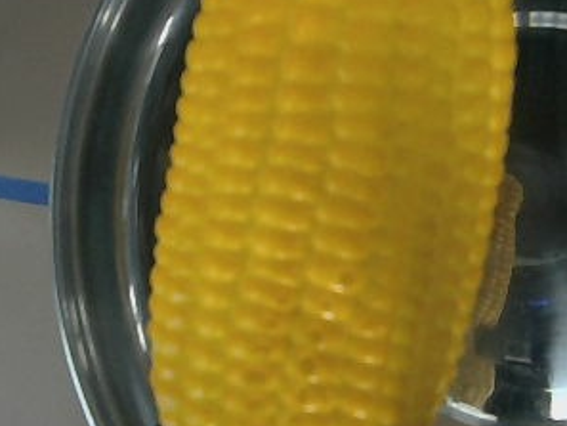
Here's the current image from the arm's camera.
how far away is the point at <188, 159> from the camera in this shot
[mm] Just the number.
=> 141
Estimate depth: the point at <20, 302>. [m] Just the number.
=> 0.378
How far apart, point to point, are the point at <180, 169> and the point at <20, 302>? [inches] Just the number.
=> 10.2
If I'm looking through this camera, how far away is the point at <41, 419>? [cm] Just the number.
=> 37.2
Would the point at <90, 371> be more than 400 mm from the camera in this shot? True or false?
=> false
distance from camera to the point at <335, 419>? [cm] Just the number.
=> 13.2
